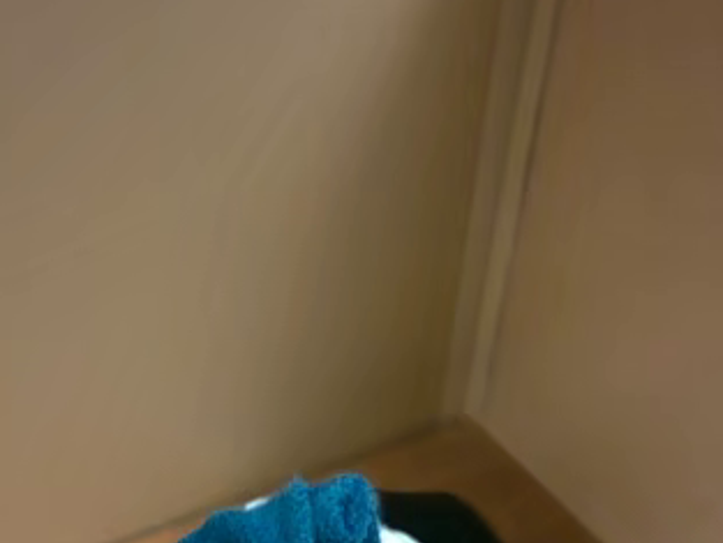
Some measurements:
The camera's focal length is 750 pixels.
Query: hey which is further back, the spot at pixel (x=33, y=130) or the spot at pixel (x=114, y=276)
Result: The spot at pixel (x=114, y=276)
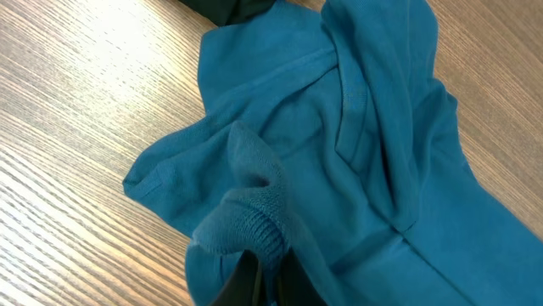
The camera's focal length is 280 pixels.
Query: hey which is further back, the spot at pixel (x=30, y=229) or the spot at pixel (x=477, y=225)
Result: The spot at pixel (x=477, y=225)
